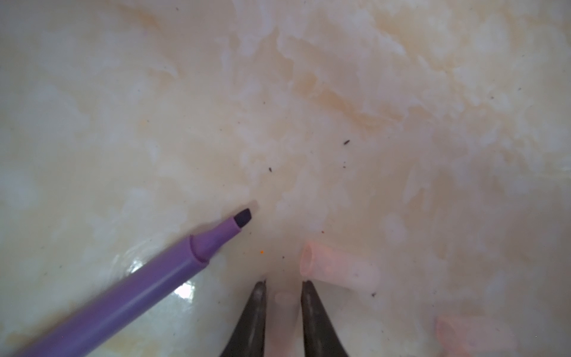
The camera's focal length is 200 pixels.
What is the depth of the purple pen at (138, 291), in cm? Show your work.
Actual span ≈ 1.5 cm
Edges: (128, 276), (150, 307)
Span in pixels = √((150 - 128)² + (307 - 276)²) = 38 px
Distance from the camera = focal length · actual span / span in pixels = 200 · 1.5 / 38 = 7.9 cm
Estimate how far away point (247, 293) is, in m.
0.097
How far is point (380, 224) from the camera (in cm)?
10.8
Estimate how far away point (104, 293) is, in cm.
8.7
